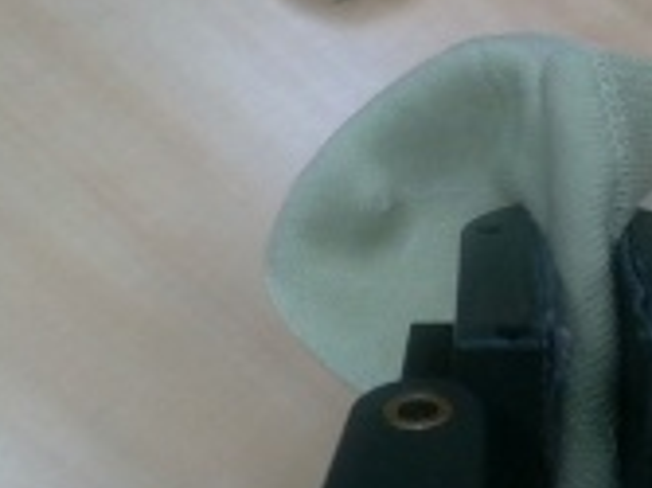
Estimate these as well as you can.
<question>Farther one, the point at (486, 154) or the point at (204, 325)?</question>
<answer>The point at (204, 325)</answer>
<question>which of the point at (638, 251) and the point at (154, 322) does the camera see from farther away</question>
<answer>The point at (154, 322)</answer>
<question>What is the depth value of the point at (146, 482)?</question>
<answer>0.186 m</answer>
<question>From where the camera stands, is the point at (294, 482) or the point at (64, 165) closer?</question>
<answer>The point at (294, 482)</answer>
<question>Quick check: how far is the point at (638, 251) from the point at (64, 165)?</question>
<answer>0.159 m</answer>
